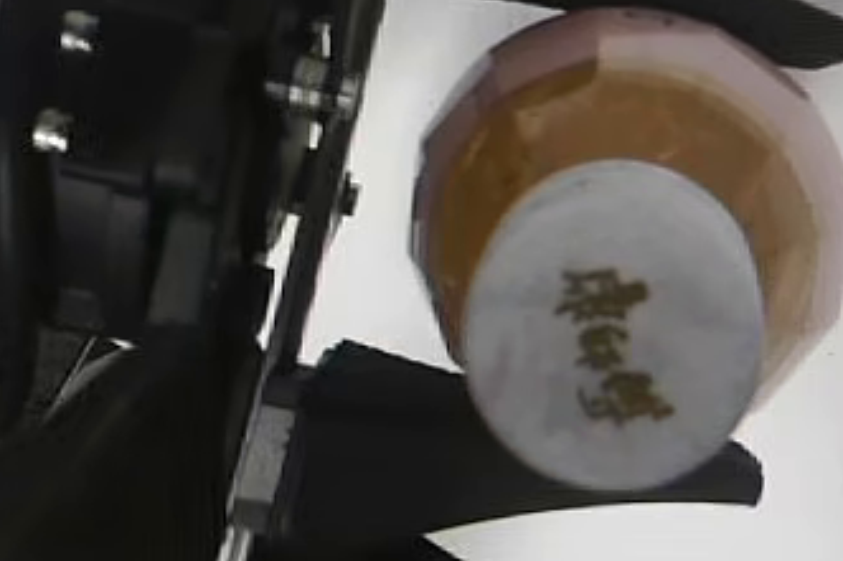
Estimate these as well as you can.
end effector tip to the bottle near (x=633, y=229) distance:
20 millimeters.
